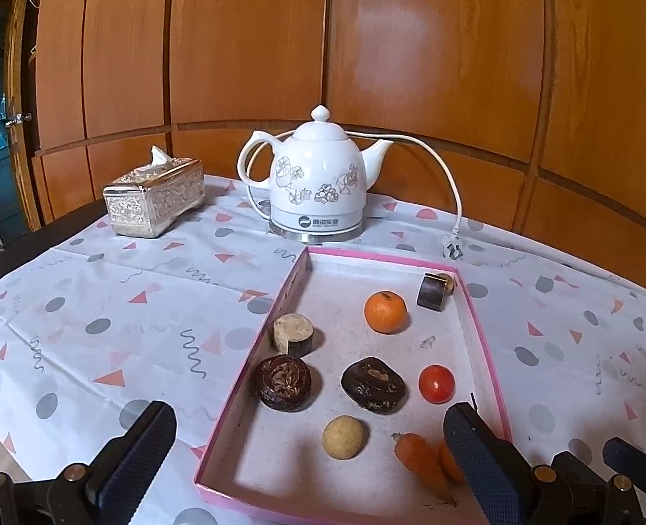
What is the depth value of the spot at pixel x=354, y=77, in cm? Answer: The camera is 51.0 centimeters from the spot at pixel x=354, y=77.
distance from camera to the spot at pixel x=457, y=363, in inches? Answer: Approximately 10.4 inches.
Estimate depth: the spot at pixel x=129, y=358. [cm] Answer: Around 24.8 centimeters.
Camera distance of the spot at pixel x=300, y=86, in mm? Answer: Its depth is about 545 millimeters.
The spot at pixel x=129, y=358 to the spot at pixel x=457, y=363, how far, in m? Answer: Approximately 0.302 meters.
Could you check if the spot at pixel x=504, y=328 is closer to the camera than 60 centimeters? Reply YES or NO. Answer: YES
